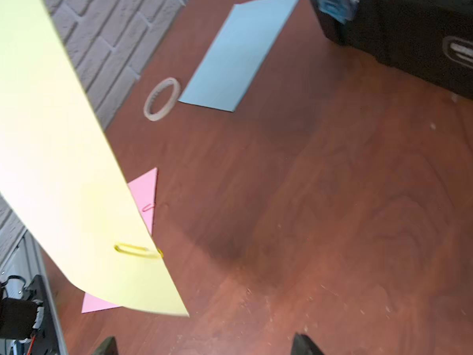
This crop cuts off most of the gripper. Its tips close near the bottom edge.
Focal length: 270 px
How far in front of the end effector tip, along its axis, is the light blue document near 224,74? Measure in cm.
41.8 cm

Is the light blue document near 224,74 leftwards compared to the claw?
No

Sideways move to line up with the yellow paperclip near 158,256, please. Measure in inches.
Left 1.1 in

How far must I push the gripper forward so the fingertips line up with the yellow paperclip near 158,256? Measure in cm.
5.4 cm

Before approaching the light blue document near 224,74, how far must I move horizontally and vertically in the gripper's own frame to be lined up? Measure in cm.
Right 2.5 cm, then up 6.4 cm

